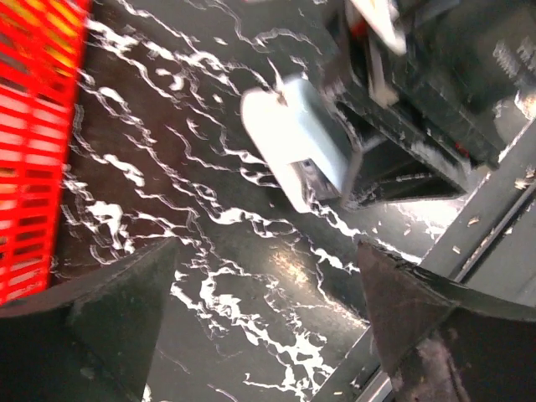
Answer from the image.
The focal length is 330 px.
1. Which way is the red basket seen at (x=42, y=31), left or right of the gripper jaws?
Should be left.
2. How far forward along the gripper's axis does the red basket sit relative to the gripper's fingertips?
I'd say 22.8 centimeters.
